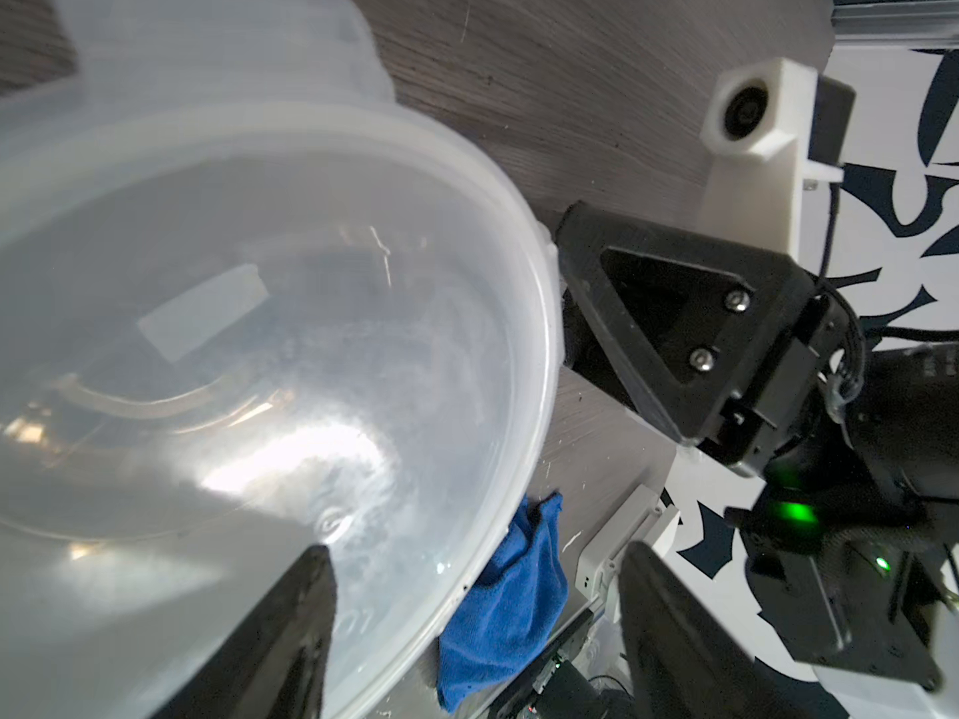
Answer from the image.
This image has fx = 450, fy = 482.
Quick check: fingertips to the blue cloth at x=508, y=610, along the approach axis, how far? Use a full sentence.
The forward distance from the fingertips along the approach axis to the blue cloth at x=508, y=610 is 13.0 cm.
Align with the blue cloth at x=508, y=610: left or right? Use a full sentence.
With the gripper as reference, the blue cloth at x=508, y=610 sits to the right.
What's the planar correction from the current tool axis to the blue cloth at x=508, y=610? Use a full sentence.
The sideways and vertical offset from the gripper's axis to the blue cloth at x=508, y=610 is 2.9 cm to the right and 22.4 cm down.
